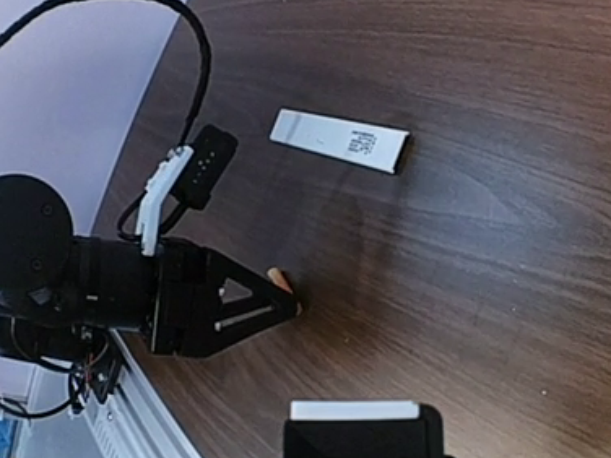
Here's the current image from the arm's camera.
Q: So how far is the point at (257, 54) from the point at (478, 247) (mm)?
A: 336
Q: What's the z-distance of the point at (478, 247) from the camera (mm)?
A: 291
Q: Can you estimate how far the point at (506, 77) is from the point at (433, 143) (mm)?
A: 62
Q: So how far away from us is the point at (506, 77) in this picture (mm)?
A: 302
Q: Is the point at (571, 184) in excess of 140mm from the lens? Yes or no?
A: Yes
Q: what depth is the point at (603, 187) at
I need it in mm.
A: 242
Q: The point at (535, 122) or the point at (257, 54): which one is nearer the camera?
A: point at (535, 122)
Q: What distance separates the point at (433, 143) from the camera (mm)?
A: 333
